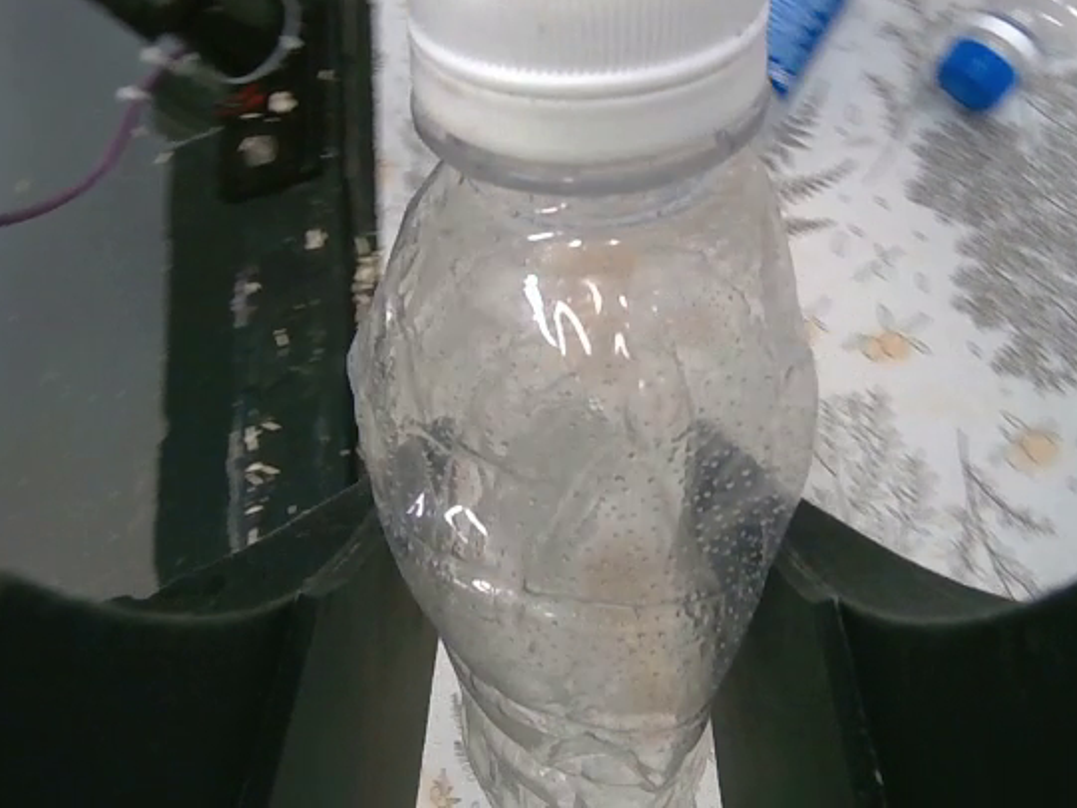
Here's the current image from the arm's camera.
Check this for me: is the blue cap seen at (976, 76) wider than 1 cm?

yes

Which way does the blue cap seen at (976, 76) need to move, left or right, to be horizontally centred in the photo?

left

